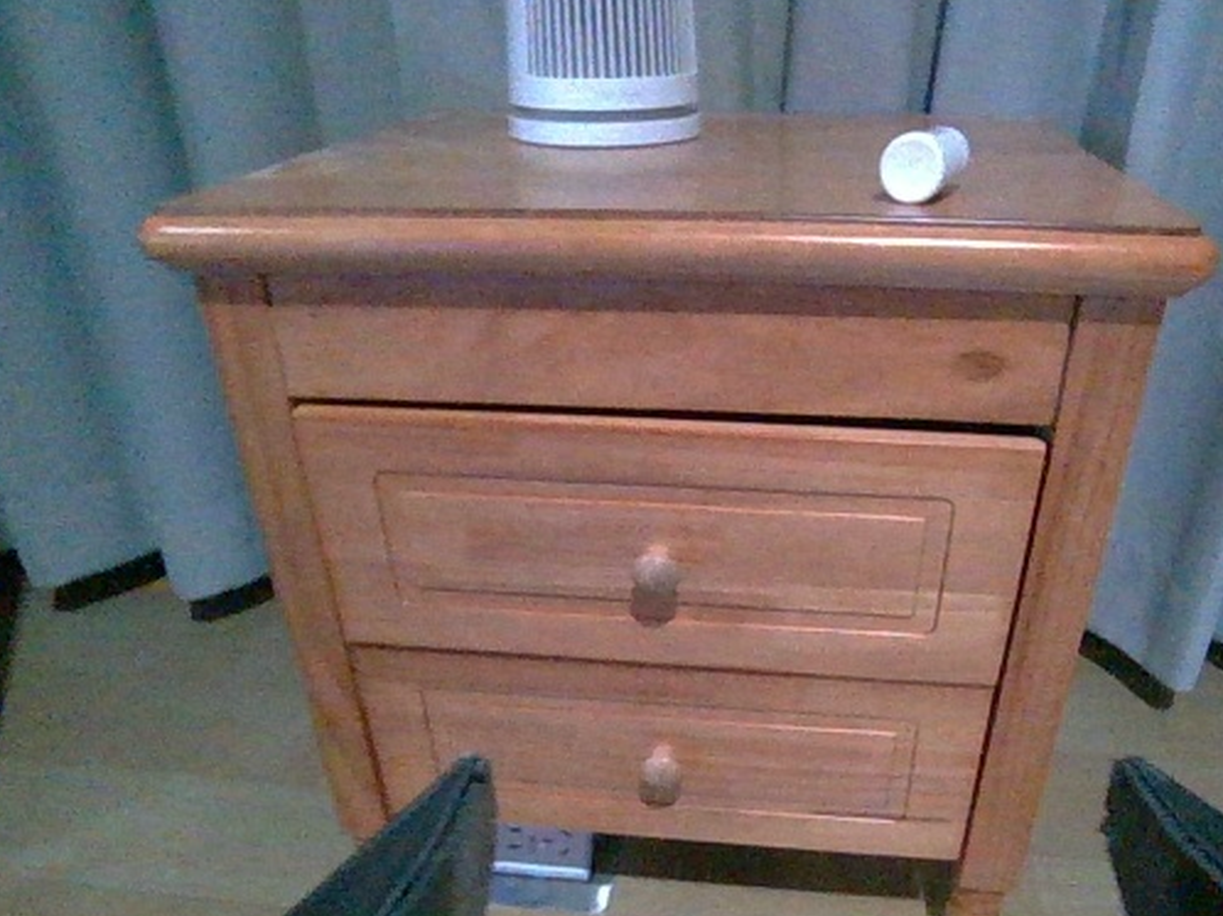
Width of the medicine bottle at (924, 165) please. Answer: 3.0 cm
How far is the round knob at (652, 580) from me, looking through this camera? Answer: 52.1 cm
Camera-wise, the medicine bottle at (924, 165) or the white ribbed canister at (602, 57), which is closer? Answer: the medicine bottle
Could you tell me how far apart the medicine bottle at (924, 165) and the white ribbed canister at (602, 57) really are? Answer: 26.6 cm
